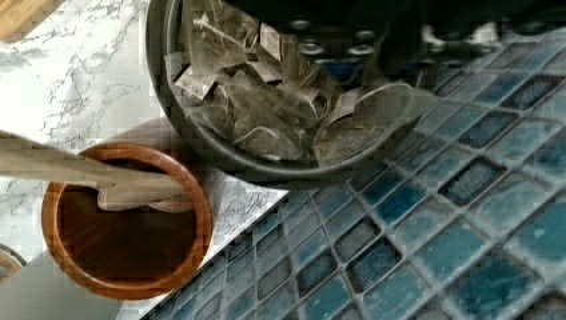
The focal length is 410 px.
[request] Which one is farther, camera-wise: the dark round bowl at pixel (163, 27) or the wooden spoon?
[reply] the wooden spoon
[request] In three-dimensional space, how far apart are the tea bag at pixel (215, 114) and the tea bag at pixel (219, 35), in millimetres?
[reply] 40 mm
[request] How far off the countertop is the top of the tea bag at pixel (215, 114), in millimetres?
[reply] 149 mm
